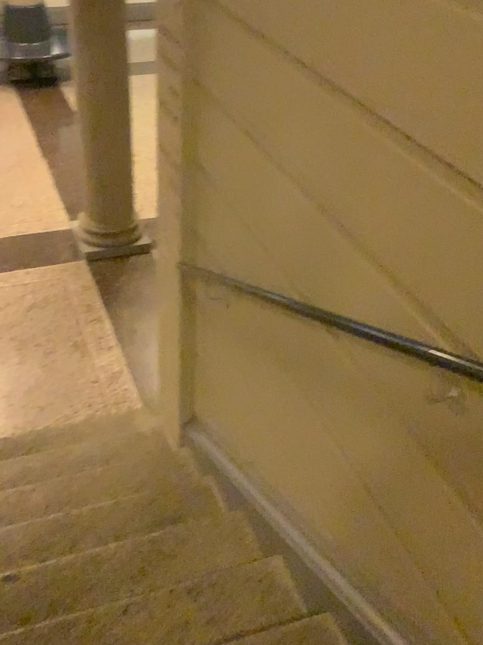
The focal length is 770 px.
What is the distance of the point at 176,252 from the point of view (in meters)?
3.02

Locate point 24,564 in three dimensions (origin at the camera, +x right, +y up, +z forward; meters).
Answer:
(-0.79, -0.87, 2.82)

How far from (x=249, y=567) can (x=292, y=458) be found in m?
0.51

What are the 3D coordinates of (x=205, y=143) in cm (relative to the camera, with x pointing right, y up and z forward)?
(-12, 60, 256)

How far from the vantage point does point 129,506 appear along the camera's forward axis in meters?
3.21

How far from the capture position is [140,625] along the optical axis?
2380mm

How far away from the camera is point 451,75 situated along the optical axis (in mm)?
1311

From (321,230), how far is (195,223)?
0.99m

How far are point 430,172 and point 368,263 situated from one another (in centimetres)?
33

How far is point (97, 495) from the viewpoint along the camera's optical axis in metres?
3.34

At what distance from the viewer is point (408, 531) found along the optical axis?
5.82 feet

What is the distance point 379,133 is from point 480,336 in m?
0.47

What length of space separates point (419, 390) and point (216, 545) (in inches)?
56.5

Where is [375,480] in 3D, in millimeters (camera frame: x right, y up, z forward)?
(321, -377, 1878)

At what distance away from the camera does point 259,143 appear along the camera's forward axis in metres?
2.14

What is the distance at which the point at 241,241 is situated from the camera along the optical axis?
241cm

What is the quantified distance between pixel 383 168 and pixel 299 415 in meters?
0.89

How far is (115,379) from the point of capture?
4.76m
